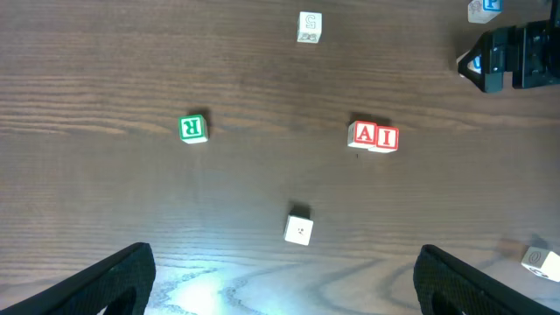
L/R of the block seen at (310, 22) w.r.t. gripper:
right
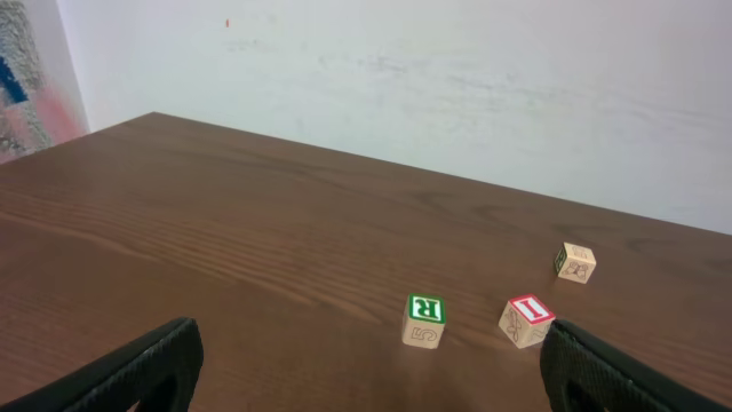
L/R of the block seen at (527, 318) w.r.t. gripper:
right
